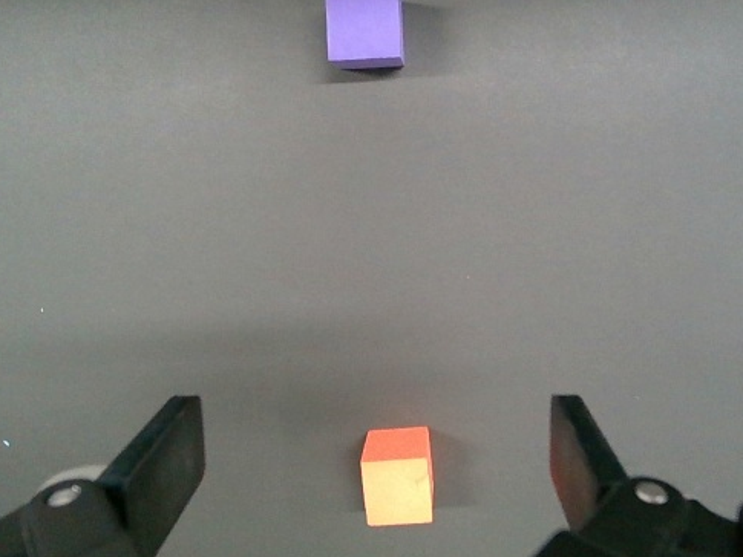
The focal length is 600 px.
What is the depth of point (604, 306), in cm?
56.3
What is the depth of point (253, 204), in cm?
57.2
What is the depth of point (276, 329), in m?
0.583
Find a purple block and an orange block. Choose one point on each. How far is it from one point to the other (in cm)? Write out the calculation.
Purple block: pixel (363, 14), depth ≈ 49.3 cm
Orange block: pixel (397, 469), depth ≈ 53.0 cm
Gap in the image plane ≈ 39.7 cm
Depth gap = 53.0 − 49.3 = 3.7 cm
Total distance = √(gap in the image plane² + depth gap²) = √(39.7² + 3.7²) = 39.9 cm
